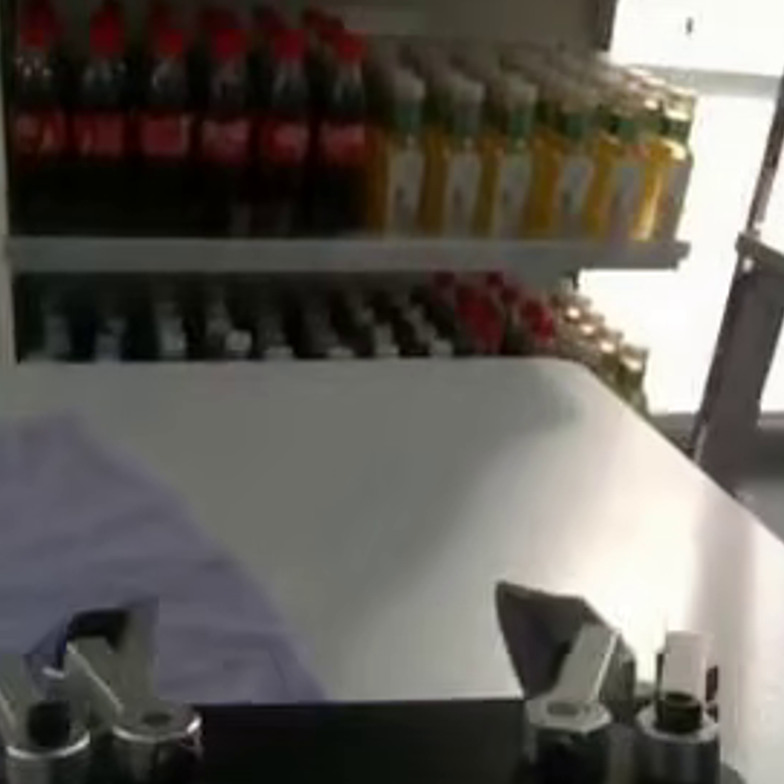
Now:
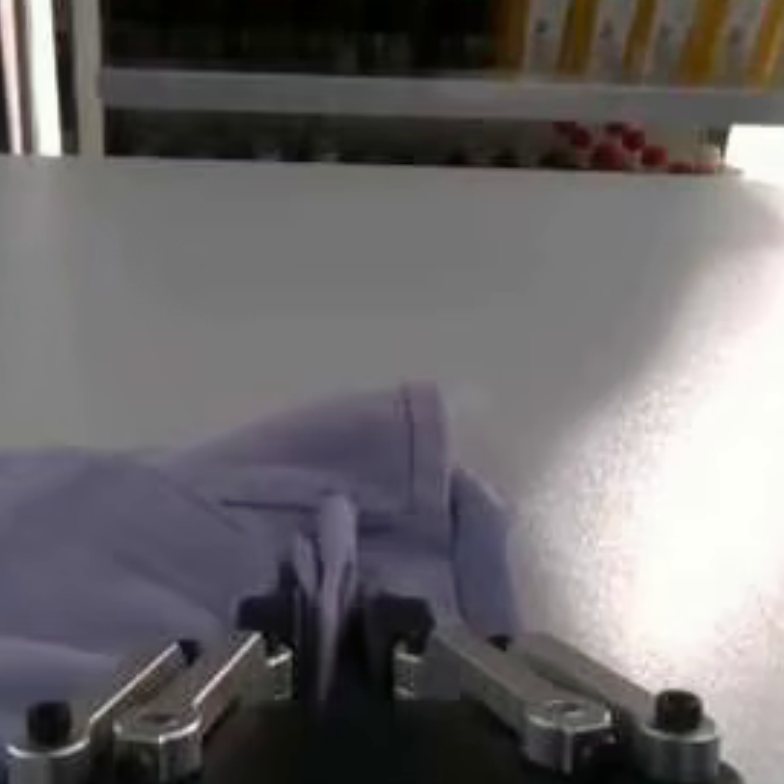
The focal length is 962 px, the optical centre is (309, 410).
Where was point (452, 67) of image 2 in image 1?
[325, 230]
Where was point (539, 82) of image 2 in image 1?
[402, 240]
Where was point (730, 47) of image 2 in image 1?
[563, 207]
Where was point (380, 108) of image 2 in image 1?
[262, 266]
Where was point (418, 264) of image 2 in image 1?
[270, 461]
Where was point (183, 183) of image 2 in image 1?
[80, 389]
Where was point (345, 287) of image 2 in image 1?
[211, 487]
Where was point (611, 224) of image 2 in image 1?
[432, 411]
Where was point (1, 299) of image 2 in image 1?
out of view
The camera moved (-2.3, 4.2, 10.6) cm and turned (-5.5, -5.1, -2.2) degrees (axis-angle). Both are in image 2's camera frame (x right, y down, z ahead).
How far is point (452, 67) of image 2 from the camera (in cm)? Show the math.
In image 1: (325, 230)
Lens distortion: small
Corrected for the turn = (325, 230) rotated by (5.5, 5.1, 2.2) degrees = (421, 133)
Shift in y = 133 - 67 = 66 px
Pixels from centre = 133 - 410 = -277 px
Depth = (focal length * move down - pixels from centre * move ahead) / shift = (962 * 4.2 - (-277) * 10.6) / 66 = (4040.4 - (-2936.2)) / 66 = 6976.6 / 66 = 105.7 cm
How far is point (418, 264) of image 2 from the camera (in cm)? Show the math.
In image 1: (270, 461)
Lens distortion: small
Corrected for the turn = (270, 461) rotated by (5.5, 5.1, 2.2) degrees = (356, 369)
Shift in y = 369 - 264 = 105 px
Pixels from centre = 369 - 410 = -41 px
Depth = (focal length * move down - pixels from centre * move ahead) / shift = (962 * 4.2 - (-41) * 10.6) / 105 = (4040.4 - (-434.6)) / 105 = 4475 / 105 = 42.6 cm
